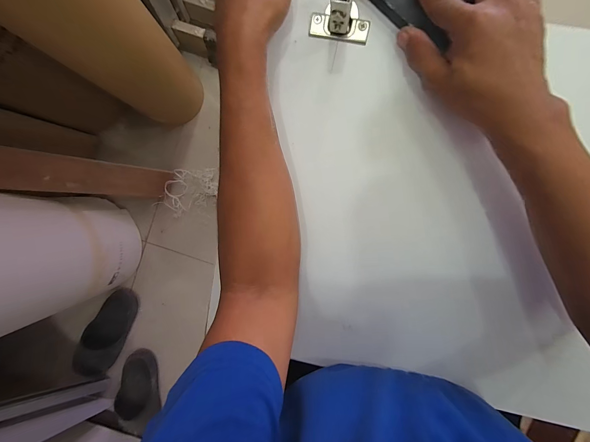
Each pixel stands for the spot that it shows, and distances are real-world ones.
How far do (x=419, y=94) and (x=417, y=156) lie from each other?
65mm

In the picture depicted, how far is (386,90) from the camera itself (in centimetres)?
30.5

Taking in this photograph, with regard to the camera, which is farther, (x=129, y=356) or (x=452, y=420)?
(x=129, y=356)

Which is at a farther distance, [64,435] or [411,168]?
[64,435]

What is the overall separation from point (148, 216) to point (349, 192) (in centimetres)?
69.4

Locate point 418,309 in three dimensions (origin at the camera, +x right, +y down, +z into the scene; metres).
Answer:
(0.152, 0.108, 0.345)

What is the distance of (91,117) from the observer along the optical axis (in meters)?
0.729

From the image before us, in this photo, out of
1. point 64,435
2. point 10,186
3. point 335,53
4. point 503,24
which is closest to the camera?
point 503,24

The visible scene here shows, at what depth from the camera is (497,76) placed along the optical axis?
0.757ft

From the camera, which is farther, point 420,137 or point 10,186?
point 10,186

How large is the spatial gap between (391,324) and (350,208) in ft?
0.510

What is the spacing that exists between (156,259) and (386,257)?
0.709 m

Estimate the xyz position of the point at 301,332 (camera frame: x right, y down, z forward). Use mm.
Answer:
(8, 143, 360)

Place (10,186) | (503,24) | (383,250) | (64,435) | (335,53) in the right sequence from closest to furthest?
(503,24), (335,53), (383,250), (10,186), (64,435)

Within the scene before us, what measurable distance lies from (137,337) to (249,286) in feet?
2.431

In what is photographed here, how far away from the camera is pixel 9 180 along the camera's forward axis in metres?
0.522

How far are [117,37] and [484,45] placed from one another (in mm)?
591

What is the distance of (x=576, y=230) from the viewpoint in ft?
0.781

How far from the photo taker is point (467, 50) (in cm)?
23.4

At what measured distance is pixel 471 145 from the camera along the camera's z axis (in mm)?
299

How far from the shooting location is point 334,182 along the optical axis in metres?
0.331

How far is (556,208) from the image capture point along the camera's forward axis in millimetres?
241

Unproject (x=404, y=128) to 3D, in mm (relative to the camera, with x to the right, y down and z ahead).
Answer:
(120, -102, 308)
